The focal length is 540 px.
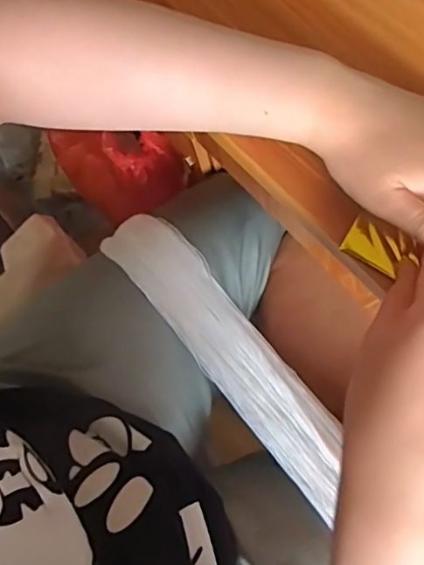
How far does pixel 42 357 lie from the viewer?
1.738 feet

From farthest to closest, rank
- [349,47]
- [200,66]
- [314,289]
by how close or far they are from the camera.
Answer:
[314,289] > [349,47] > [200,66]

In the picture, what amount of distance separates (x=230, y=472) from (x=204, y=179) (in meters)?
0.324

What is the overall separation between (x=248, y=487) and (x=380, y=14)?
1.409 feet

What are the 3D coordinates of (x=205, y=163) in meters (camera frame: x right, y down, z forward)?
(-0.006, -0.143, 0.635)

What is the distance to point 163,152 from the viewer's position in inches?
26.34

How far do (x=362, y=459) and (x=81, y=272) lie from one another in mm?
410

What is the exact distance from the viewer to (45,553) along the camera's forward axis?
0.312m

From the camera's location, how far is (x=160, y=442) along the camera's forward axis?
0.482 m

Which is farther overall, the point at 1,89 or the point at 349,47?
the point at 349,47

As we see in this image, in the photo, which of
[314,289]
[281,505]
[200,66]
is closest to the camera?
[200,66]

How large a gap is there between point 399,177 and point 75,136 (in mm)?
534

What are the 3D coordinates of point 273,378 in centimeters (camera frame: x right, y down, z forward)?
(6.2, 9.1, 53.1)

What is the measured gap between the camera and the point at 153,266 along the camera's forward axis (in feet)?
1.832

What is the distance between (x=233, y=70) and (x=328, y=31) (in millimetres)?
129

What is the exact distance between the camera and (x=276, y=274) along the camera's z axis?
64.7cm

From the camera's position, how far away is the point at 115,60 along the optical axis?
0.303 m

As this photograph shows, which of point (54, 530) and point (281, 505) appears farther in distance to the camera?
point (281, 505)

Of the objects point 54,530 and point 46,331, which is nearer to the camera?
point 54,530

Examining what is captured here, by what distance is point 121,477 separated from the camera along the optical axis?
0.425 meters

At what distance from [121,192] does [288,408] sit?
0.408 m

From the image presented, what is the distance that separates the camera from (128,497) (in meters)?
0.411

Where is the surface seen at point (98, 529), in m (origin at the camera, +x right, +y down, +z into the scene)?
(-0.072, 0.162, 0.392)
